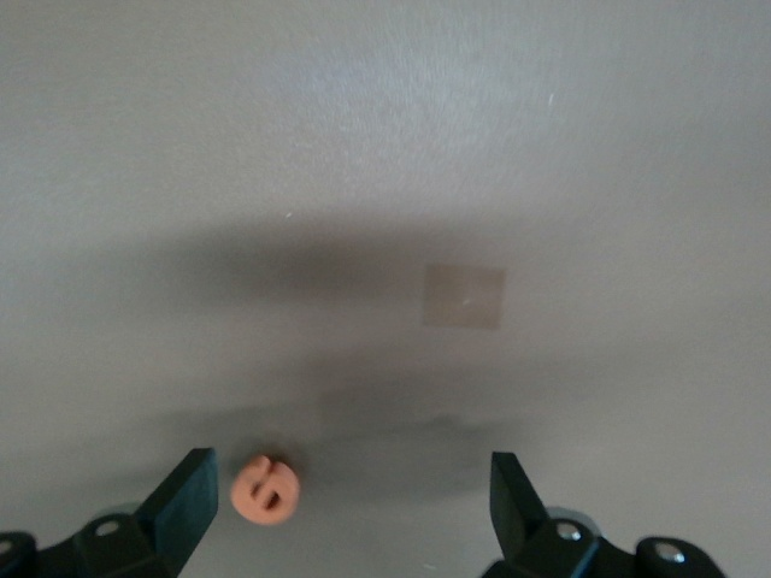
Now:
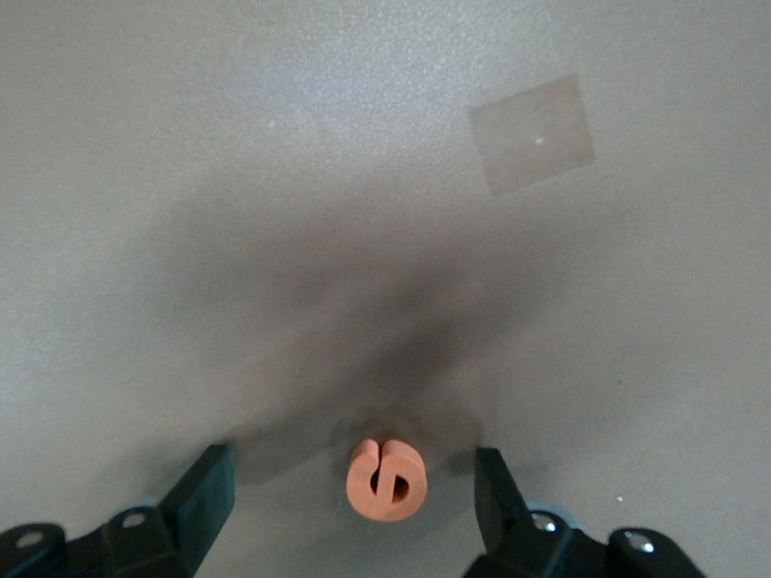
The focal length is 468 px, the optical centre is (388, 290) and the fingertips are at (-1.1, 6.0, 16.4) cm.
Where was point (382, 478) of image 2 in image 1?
[263, 490]
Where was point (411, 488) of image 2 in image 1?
[283, 504]
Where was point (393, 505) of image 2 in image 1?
[267, 513]
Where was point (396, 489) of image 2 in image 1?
[272, 502]
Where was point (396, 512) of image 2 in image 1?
[269, 519]
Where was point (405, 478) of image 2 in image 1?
[280, 496]
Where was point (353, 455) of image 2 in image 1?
[248, 464]
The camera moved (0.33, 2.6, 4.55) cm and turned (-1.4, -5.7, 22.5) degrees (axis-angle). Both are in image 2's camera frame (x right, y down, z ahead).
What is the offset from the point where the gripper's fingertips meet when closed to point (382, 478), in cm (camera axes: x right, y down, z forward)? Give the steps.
Same point in image 1: (263, 490)
Lens distortion: small, but the shift is too small to rely on once the turn is undone
Depth by eye ≈ 14.4 cm
Right of the camera = (x - centre x) × depth / focal length = (382 - 388) × 14.4 / 468 = -0.2 cm
Down from the camera = (y - centre y) × depth / focal length = (478 - 290) × 14.4 / 468 = 5.8 cm
Offset = (right, down, depth) - fingertips = (-0.2, 5.8, 14.4) - (-1.1, 6.0, 16.4) = (0.9, -0.2, -2.0) cm
If I closed now, would that point be between the fingertips? yes
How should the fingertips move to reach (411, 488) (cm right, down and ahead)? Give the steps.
Same point in image 1: (283, 504)
Lens distortion: small, but the shift is too small to rely on once the turn is undone
Depth by eye ≈ 14.4 cm
Right of the camera = (x - centre x) × depth / focal length = (411 - 388) × 14.4 / 468 = 0.7 cm
Down from the camera = (y - centre y) × depth / focal length = (488 - 290) × 14.4 / 468 = 6.1 cm
Offset = (right, down, depth) - fingertips = (0.7, 6.1, 14.4) - (-1.1, 6.0, 16.4) = (1.8, 0.1, -2.0) cm
If I closed now, would that point be between the fingertips? yes
